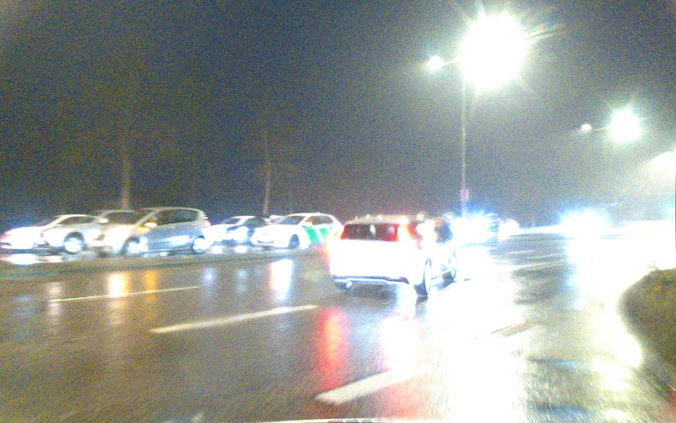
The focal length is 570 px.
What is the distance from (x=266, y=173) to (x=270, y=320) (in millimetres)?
31358

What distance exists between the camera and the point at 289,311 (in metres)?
8.67

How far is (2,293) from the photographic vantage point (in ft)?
33.2

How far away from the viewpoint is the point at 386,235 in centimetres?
989

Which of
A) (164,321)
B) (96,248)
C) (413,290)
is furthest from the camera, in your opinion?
(96,248)

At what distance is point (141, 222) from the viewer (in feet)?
58.1

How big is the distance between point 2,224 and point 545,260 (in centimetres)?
2143

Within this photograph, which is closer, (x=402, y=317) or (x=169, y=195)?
(x=402, y=317)

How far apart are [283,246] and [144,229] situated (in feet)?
19.0

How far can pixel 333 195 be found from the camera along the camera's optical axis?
5879 centimetres

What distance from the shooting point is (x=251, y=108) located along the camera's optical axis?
39.8 metres

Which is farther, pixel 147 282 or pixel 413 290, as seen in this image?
pixel 147 282

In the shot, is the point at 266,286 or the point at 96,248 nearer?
the point at 266,286

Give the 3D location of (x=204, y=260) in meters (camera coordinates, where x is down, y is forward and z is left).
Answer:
(1.39, 15.93, 3.90)

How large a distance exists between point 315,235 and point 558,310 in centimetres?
1476

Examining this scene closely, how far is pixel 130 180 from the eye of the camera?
32280 mm

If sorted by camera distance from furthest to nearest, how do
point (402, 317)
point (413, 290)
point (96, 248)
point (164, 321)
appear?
1. point (96, 248)
2. point (413, 290)
3. point (402, 317)
4. point (164, 321)

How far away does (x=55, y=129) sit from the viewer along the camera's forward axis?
136 feet

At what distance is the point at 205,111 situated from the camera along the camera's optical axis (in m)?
48.3

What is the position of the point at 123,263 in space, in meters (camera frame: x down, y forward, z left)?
(1.35, 14.40, 5.59)

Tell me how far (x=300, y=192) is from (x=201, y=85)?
42.4 feet

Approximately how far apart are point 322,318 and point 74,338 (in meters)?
3.27

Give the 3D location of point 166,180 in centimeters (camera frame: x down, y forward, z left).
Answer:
(-210, 4543, 1413)
